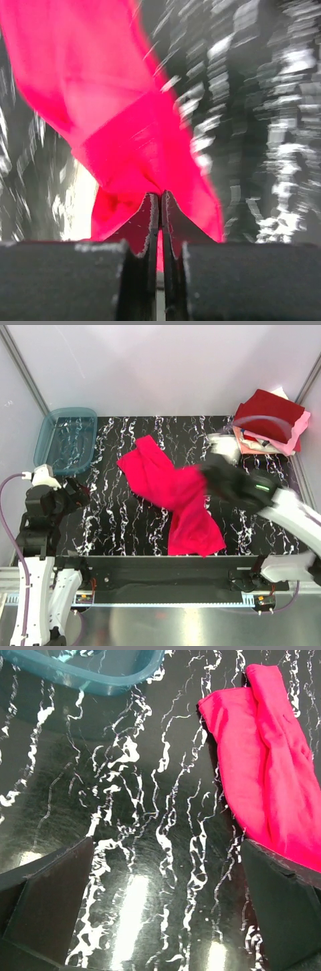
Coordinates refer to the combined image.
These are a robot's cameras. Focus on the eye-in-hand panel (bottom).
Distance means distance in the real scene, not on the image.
d(the spot at (61, 767), the spot at (68, 863)) ... 27 centimetres
3D dist the spot at (70, 788) to the shirt at (269, 770) ... 31 centimetres
the shirt at (269, 770) z distance from camera ... 42 centimetres
depth excess of the spot at (27, 693) over the spot at (68, 863) ... 25 centimetres
the spot at (187, 916) z-depth ... 36 centimetres
sensor-to-spot at (70, 788) distance ... 35 centimetres
the spot at (84, 761) camera depth ... 36 centimetres
